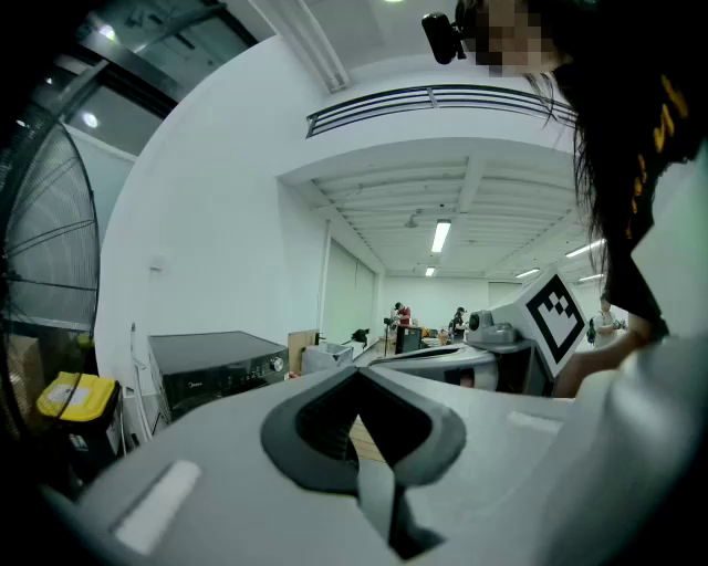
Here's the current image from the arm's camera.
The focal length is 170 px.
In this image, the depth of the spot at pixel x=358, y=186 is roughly 1.98m.
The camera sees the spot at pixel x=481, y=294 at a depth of 4.69m.
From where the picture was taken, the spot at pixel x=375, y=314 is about 5.28m away.
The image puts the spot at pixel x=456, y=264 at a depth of 4.49m.
